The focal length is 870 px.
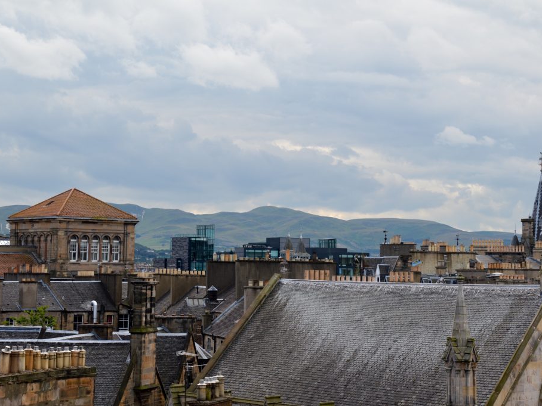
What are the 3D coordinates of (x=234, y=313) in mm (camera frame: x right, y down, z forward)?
(-2796, 8460, 66558)

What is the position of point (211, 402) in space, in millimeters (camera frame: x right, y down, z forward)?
(-1985, 6619, 28919)

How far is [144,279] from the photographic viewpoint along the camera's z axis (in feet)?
151

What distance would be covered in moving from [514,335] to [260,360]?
43.8ft

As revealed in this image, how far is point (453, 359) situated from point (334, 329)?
42.3 ft

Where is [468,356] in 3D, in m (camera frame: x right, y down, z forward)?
(6.78, 5.28, 30.06)

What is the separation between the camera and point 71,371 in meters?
23.0

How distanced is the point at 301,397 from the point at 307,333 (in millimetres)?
4704

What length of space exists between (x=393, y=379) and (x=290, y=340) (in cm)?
761

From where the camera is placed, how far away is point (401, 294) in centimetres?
4273

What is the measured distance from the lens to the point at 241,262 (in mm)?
69122

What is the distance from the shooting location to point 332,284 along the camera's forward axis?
152ft

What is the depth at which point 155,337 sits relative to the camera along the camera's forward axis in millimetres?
44648

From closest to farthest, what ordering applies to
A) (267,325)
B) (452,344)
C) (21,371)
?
1. (21,371)
2. (452,344)
3. (267,325)

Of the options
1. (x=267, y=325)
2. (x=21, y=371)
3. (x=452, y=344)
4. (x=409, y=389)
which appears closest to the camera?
(x=21, y=371)

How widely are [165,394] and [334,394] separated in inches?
432

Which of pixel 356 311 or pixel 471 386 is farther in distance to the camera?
pixel 356 311

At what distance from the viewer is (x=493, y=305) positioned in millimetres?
38669

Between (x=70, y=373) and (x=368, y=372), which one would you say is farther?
(x=368, y=372)

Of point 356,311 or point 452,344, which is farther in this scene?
point 356,311

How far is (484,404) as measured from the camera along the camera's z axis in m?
33.0

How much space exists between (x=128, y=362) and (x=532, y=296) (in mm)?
19924

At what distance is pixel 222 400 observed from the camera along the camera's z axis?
98.2 ft
